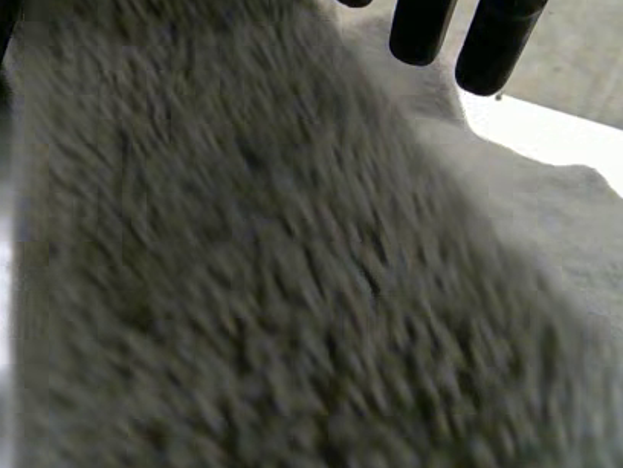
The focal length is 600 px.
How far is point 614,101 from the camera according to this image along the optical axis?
611 mm

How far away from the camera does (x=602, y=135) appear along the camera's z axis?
589 mm

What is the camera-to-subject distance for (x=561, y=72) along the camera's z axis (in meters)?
0.627

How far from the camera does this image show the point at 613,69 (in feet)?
1.979

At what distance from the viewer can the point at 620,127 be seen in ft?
2.009

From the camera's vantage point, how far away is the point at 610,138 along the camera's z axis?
58.4cm

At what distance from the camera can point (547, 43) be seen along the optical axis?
62.5 centimetres
